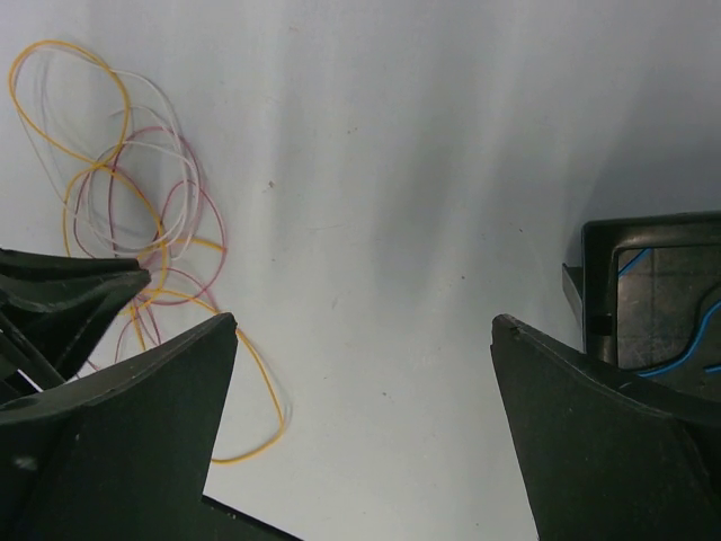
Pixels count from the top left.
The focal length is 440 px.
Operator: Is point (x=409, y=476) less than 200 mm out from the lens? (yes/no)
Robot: no
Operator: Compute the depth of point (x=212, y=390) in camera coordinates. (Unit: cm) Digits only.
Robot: 12.7
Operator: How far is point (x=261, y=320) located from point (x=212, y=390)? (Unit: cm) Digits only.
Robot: 16.3
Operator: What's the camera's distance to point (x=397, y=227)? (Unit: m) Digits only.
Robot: 0.245
